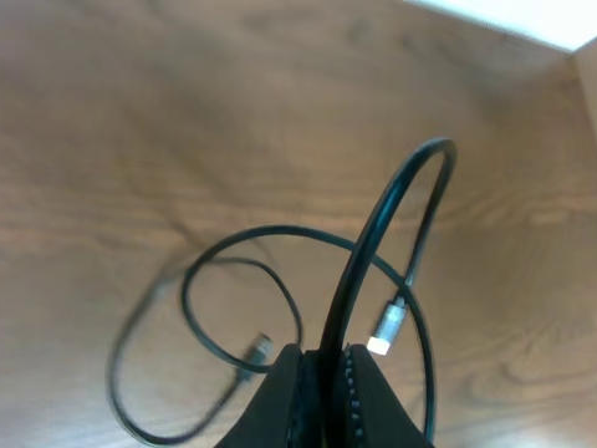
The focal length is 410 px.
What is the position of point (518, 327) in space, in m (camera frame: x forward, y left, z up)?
(0.527, -0.298, -0.141)

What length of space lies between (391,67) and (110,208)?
15.37 inches

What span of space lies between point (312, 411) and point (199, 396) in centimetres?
30.1

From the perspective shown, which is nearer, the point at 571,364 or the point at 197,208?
the point at 197,208

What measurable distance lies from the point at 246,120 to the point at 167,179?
0.346 feet

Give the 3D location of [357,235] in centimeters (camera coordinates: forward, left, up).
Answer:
(44.9, -6.7, -1.3)

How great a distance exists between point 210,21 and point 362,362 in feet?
1.44

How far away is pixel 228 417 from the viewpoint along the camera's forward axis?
1.144ft

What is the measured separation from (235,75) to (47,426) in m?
0.35

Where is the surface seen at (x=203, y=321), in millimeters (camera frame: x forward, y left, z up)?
(359, 82, -85)

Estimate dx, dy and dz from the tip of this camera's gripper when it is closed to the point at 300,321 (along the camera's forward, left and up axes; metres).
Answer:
(0.302, 0.003, -0.062)

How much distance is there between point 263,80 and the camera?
44.3cm

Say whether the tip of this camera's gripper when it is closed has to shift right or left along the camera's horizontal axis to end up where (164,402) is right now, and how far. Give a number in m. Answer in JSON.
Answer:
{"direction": "left", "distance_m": 0.113}

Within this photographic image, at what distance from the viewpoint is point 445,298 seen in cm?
48.3

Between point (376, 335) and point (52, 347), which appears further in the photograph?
point (376, 335)

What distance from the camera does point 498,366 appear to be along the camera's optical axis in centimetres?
49.5

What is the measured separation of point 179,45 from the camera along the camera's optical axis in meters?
0.41

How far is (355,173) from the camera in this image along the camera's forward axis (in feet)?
1.53

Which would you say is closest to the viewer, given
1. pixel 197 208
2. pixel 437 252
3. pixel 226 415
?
pixel 226 415

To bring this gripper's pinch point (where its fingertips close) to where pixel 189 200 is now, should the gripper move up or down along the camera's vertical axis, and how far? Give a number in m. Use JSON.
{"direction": "up", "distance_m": 0.055}

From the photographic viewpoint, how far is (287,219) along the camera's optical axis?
41.7cm

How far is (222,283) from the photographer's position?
0.37 m

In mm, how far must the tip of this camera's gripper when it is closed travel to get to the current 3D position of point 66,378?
288

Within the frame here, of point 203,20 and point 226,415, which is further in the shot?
point 203,20

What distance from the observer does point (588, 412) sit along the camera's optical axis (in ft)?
1.81

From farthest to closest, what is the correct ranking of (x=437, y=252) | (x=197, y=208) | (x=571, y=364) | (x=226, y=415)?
(x=571, y=364) > (x=437, y=252) > (x=197, y=208) > (x=226, y=415)

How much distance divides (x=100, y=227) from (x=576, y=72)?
0.89 m
